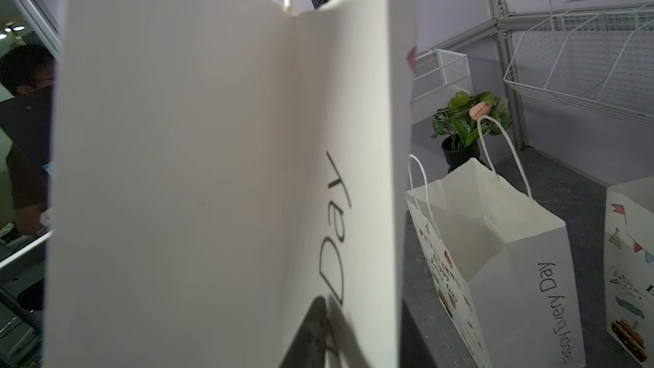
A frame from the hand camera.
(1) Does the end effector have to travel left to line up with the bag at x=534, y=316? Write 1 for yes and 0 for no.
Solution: 0
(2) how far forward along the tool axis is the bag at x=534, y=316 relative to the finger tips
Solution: 19.5 centimeters
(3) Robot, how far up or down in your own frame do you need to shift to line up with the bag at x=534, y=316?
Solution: down 27.2 centimeters
